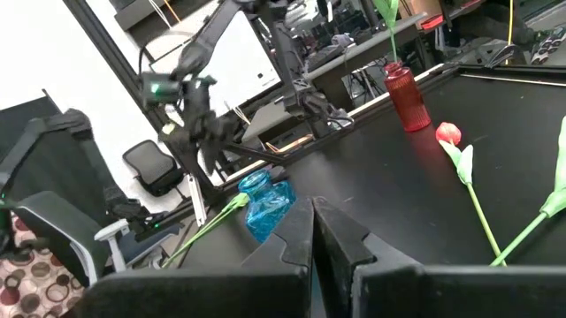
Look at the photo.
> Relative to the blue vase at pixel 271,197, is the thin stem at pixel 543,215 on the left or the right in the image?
right
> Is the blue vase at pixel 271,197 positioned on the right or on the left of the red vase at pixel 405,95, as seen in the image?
left
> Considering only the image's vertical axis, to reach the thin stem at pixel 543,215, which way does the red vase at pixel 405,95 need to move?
down
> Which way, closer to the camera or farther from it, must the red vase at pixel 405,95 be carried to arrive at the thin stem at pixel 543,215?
closer
